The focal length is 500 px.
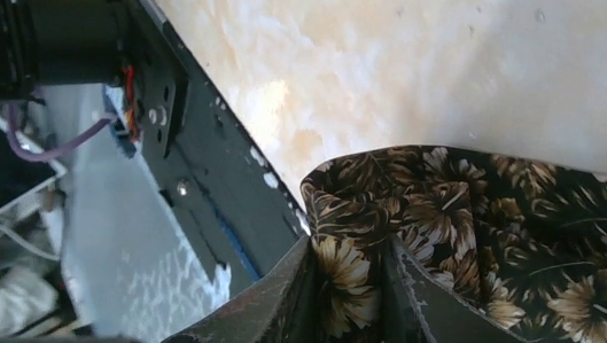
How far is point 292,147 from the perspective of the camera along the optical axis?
0.237 meters

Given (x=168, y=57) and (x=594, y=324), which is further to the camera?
(x=168, y=57)

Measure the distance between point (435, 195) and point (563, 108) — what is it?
0.143 ft

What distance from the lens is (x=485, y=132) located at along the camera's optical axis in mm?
147

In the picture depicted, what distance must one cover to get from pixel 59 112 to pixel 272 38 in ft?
1.555

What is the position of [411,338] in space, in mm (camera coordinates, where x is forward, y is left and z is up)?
(81, -18, -28)

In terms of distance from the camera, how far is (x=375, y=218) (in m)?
0.121

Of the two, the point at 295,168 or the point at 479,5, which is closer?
the point at 479,5

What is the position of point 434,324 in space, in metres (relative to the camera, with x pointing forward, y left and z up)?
(0.080, -0.022, -0.025)

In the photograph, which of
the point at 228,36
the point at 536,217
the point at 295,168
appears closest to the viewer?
the point at 536,217

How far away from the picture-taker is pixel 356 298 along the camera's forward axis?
11.6 centimetres

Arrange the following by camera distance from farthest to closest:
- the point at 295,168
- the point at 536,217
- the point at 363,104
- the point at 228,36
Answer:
1. the point at 228,36
2. the point at 295,168
3. the point at 363,104
4. the point at 536,217

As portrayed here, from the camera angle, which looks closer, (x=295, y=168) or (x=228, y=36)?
(x=295, y=168)

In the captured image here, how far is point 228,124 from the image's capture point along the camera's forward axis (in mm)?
283

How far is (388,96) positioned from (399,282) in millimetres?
92

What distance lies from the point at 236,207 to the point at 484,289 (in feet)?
0.587

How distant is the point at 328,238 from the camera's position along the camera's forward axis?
118 millimetres

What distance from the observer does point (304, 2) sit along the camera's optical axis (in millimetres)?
210

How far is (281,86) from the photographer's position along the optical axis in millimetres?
235

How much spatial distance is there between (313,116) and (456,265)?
0.103 metres

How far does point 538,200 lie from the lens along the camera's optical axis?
129mm

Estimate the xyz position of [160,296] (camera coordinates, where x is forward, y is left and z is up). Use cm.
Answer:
(42.5, 11.7, -10.4)
